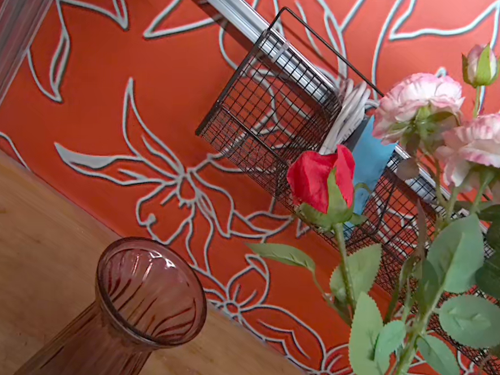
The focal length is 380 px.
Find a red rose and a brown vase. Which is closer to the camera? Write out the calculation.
Red rose: pixel (309, 172), depth: about 28.7 cm
Brown vase: pixel (147, 311), depth: about 34.4 cm
Comparison: 28.7 < 34.4
Answer: red rose
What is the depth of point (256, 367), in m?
0.64
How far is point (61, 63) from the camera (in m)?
0.56
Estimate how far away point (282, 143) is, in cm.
58.3
